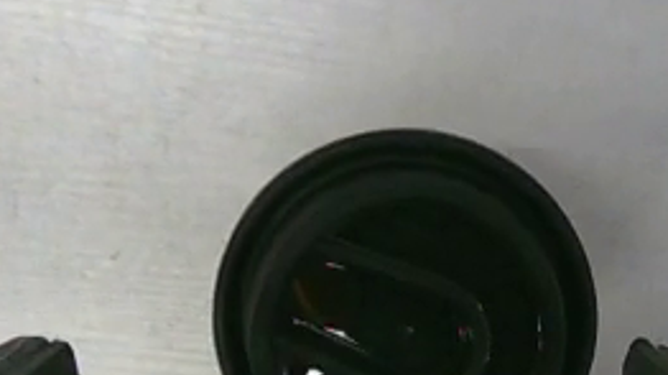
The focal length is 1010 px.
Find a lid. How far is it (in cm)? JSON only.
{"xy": [401, 304], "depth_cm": 22.3}
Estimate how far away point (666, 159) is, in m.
0.322
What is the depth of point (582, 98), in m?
0.320
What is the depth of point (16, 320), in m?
0.328
